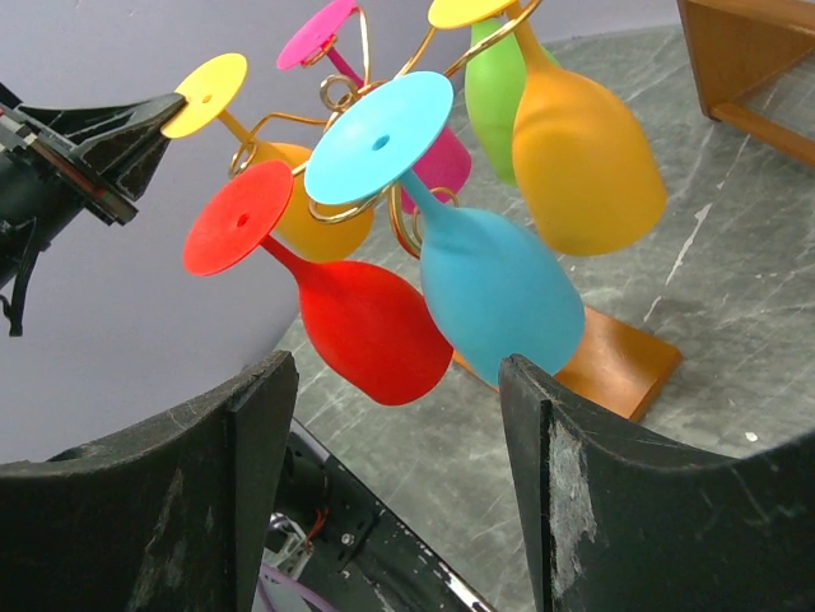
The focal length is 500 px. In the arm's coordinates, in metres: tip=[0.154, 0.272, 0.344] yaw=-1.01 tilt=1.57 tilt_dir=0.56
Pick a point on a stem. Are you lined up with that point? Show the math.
Stem: pixel (338, 60)
Spot straight below the gripper: (671, 564)
Gap right in the picture ≈ -0.080 m
Gap up in the picture ≈ 0.310 m
Picture right, in the arm's axes = (cos(yaw), sin(yaw)) = (cos(-1.01), sin(-1.01)) = (0.532, -0.847)
Picture up, in the arm's axes = (-sin(yaw), cos(yaw)) = (0.847, 0.532)
Move = gap right × picture right + gap up × picture up = -0.080 × (0.532, -0.847) + 0.310 × (0.847, 0.532) = (0.220, 0.233) m
Target = tip + move = (0.154, 0.272) + (0.220, 0.233) = (0.374, 0.505) m
Distance to move = √(0.220² + 0.233²) = 0.320 m
Lined up (within 0.02 m)? 0.320 ≥ 0.02, so no
